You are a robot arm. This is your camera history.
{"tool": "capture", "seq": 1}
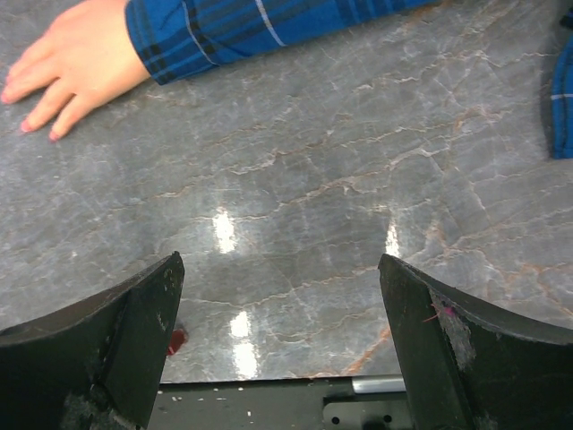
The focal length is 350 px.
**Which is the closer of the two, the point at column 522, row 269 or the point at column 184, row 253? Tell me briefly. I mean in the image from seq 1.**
The point at column 522, row 269.

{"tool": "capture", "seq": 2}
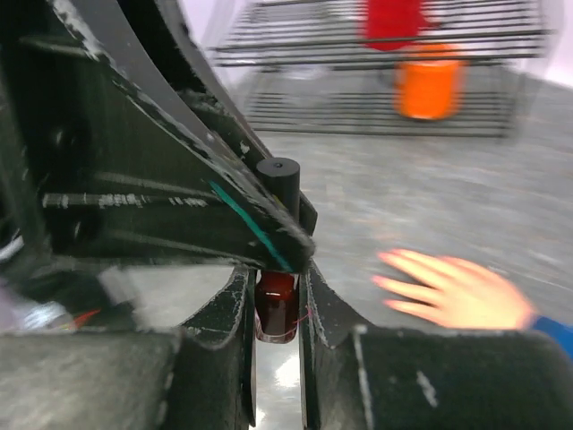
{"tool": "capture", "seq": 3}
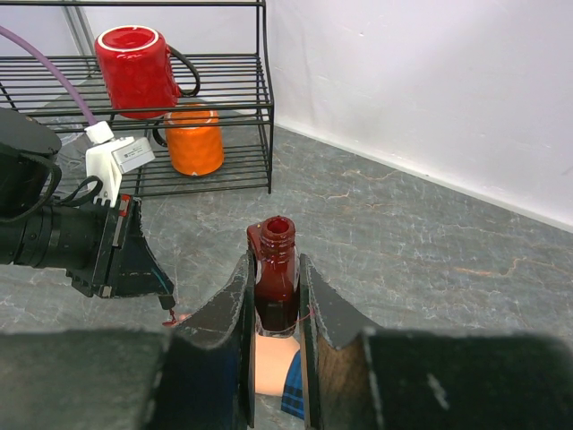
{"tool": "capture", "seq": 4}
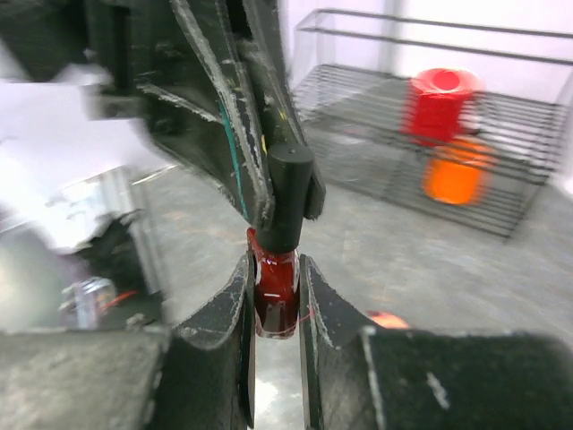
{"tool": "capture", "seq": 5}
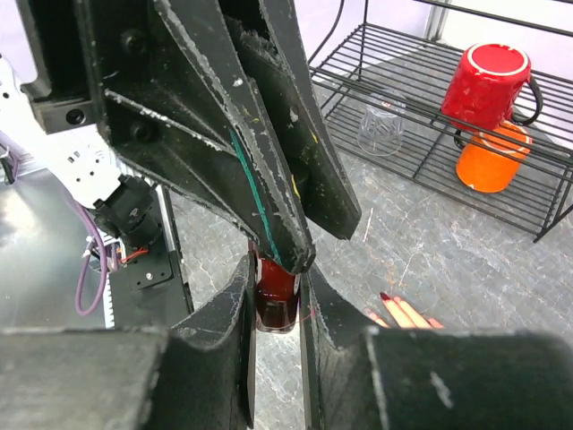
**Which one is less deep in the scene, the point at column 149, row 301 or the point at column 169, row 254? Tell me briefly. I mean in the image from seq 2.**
The point at column 169, row 254 is nearer.

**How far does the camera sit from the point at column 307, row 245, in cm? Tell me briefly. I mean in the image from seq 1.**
The depth is 28.4 cm.

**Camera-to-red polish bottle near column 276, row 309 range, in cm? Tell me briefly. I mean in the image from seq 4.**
12.3 cm from the camera.

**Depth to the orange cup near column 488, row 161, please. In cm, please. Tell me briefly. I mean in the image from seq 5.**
Estimated at 53.7 cm.

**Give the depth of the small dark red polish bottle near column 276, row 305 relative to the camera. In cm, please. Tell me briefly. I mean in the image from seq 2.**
The depth is 9.5 cm.

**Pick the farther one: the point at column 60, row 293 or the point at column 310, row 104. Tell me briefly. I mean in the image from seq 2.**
The point at column 310, row 104 is more distant.

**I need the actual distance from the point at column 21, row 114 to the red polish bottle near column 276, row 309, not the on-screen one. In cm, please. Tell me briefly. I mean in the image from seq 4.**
Best guess: 74.2 cm.

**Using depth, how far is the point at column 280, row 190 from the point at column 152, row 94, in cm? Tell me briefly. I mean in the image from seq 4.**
Looks like 7.5 cm.

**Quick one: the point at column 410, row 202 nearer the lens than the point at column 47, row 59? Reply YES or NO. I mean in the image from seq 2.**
NO

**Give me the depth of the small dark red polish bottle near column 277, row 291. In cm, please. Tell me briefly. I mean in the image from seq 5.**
The depth is 12.6 cm.

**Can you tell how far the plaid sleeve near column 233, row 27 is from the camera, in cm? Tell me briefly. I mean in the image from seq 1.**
Around 23.1 cm.

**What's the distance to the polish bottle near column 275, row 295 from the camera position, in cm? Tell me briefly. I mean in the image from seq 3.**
It's roughly 12.4 cm from the lens.

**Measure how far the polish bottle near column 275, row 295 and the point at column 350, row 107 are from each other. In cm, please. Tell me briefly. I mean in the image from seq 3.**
About 56.9 cm.

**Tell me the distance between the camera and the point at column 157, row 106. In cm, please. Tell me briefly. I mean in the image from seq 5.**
Approximately 10.8 cm.

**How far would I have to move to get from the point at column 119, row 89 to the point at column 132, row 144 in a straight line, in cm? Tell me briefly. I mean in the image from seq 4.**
approx 69.8 cm

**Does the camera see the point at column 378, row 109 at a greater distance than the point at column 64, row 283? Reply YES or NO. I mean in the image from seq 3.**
YES

